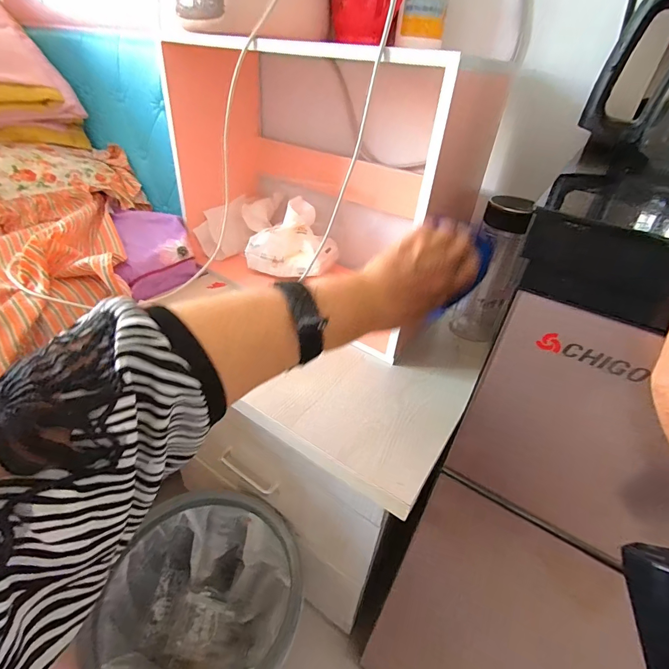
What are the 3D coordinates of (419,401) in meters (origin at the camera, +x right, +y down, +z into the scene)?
(0.096, 0.077, 0.430)

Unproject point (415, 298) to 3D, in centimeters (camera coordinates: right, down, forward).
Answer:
(7.1, -3.1, 32.8)

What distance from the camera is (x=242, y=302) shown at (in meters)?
0.27

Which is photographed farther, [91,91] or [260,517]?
[91,91]

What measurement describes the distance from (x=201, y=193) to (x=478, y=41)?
432 millimetres

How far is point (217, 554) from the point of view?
59.2cm

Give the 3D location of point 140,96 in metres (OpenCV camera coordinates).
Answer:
(-0.348, -0.426, 0.677)

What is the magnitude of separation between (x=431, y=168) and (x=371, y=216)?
0.945ft

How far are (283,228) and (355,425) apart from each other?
12.87 inches

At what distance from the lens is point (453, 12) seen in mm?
420

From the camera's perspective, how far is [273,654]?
0.44 m

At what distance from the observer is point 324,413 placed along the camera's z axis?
15.95 inches

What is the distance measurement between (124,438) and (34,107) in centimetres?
72.5

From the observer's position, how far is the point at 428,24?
0.42 meters

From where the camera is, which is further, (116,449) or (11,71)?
(11,71)

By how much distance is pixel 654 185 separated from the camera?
29.7 cm

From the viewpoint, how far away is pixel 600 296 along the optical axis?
0.20 m

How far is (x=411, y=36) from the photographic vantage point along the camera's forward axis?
0.43m

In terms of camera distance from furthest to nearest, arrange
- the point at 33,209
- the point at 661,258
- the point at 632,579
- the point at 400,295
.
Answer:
the point at 33,209
the point at 400,295
the point at 632,579
the point at 661,258

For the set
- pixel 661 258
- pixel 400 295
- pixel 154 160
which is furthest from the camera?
pixel 154 160

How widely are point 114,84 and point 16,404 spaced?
0.77 metres

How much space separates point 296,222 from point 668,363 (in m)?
0.49

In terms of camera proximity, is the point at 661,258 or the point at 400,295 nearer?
the point at 661,258
